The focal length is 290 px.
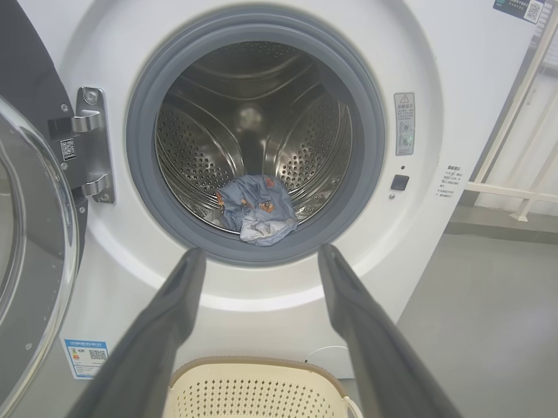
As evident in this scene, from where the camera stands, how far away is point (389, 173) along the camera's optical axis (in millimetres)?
408

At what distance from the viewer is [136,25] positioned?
0.293 m

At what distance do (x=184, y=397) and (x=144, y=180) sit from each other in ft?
1.201

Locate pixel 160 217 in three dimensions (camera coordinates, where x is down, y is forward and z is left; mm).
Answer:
(13, 389, 164)

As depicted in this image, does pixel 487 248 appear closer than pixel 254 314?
No

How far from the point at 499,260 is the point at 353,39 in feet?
4.538

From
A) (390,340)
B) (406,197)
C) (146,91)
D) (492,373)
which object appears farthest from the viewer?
(492,373)

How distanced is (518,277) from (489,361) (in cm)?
61.4

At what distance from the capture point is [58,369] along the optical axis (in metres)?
0.505

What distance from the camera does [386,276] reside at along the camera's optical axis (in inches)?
18.48

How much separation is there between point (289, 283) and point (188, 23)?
1.255ft

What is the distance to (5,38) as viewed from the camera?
0.202 metres

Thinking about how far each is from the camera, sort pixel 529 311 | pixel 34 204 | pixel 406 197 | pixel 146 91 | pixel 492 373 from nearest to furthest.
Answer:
pixel 34 204 → pixel 146 91 → pixel 406 197 → pixel 492 373 → pixel 529 311

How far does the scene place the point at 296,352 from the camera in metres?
0.530

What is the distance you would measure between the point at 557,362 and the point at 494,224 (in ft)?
2.786

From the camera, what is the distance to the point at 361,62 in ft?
1.121

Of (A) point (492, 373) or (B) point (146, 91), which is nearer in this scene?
(B) point (146, 91)

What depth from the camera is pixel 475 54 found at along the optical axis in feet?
1.095

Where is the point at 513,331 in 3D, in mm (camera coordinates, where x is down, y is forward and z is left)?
(385, 858, -736)

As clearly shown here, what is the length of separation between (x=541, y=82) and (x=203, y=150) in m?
1.569

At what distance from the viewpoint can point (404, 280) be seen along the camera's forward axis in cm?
48.0

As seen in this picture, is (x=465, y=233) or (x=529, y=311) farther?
(x=465, y=233)

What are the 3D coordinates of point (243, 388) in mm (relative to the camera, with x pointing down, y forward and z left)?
(323, 487, 62)
